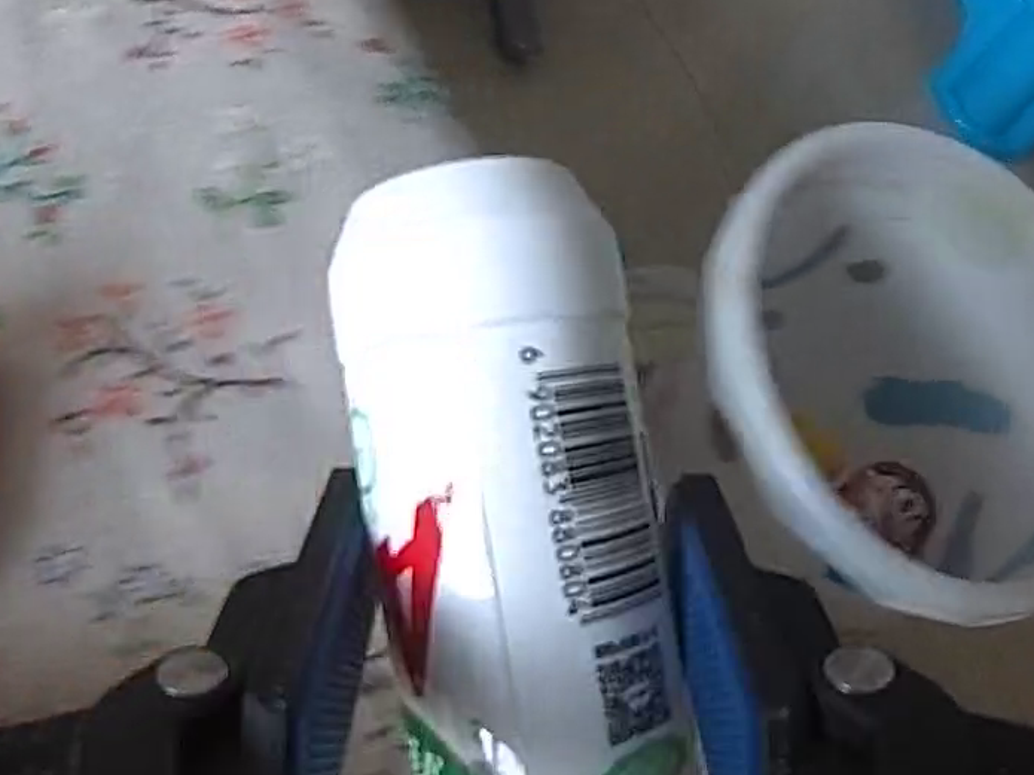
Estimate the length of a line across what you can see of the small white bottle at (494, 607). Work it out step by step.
True span: about 3.3 cm
Endpoints: (388, 624), (664, 580)
Apparent span = sqrt((664 - 388)^2 + (624 - 580)^2) = 279 px
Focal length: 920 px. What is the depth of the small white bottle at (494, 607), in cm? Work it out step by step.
Depth = focal length * true span / apparent span = 920 * 3.3 / 279 = 10.9 cm
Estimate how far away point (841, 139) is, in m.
0.325
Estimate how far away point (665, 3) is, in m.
0.826
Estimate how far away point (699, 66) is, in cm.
79.6
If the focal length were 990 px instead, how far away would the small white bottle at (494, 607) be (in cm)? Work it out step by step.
Depth = focal length * true span / apparent span = 990 * 3.3 / 279 = 11.7 cm
